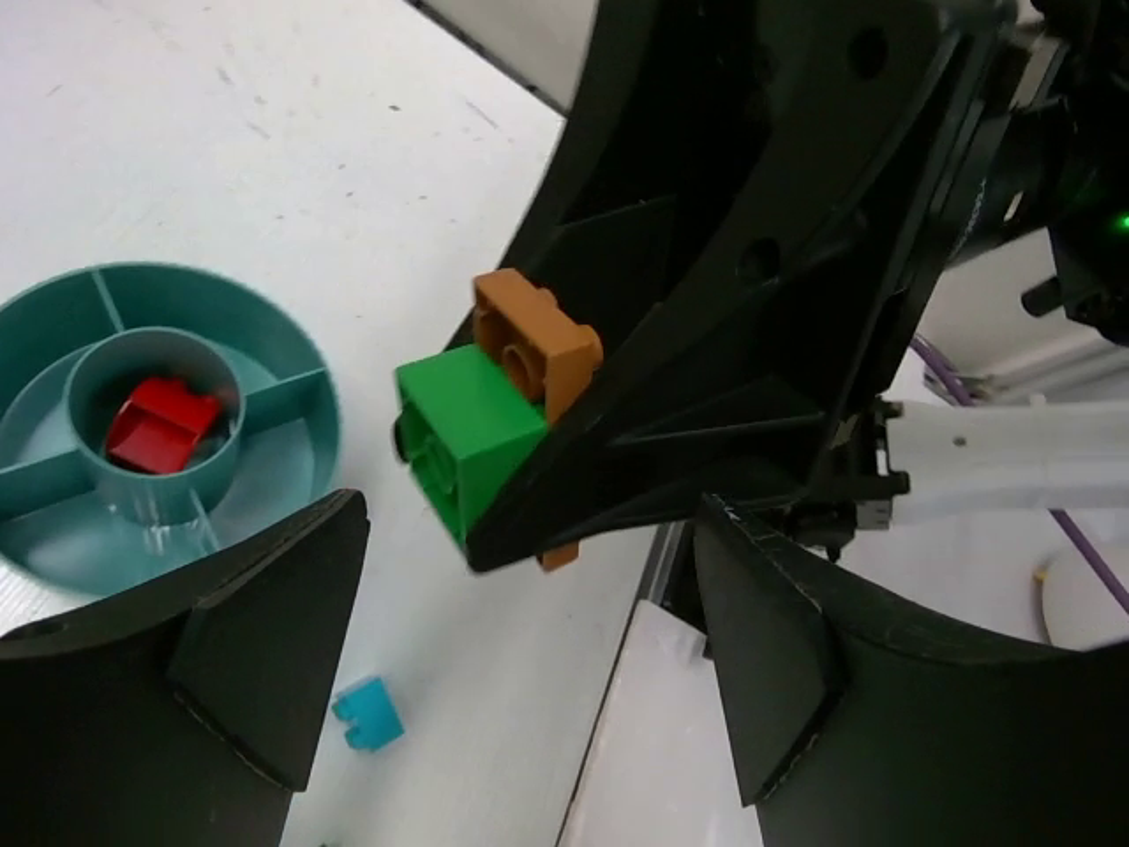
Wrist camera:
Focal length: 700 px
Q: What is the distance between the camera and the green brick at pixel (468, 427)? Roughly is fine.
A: 13 centimeters
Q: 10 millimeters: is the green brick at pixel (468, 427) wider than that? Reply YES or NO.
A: YES
